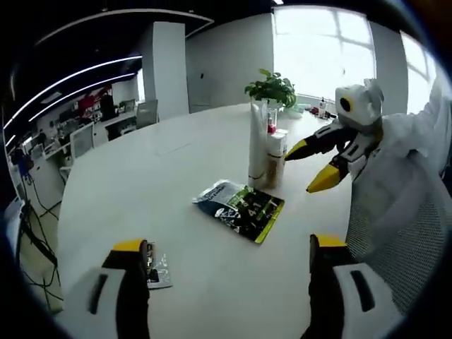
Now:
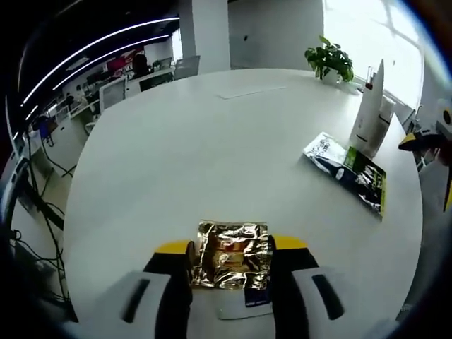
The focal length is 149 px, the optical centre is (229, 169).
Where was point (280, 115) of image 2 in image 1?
[193, 168]
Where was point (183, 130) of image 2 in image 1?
[126, 188]
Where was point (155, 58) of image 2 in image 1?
[121, 98]
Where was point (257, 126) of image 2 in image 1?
[171, 182]
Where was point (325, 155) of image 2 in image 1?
[212, 199]
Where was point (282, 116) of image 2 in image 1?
[194, 168]
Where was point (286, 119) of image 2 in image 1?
[196, 170]
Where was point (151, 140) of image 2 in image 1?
[107, 196]
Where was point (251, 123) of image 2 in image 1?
[168, 180]
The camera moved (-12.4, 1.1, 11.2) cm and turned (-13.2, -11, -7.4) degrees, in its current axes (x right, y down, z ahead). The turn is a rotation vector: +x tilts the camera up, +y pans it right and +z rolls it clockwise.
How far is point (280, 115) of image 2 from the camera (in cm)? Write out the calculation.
In image 1: (193, 168)
Lens distortion: too large to triangulate
Depth by eye ≈ 29.6 cm
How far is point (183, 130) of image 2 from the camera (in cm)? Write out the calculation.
In image 1: (126, 188)
Lens distortion: too large to triangulate
Depth by eye ≈ 26.6 cm
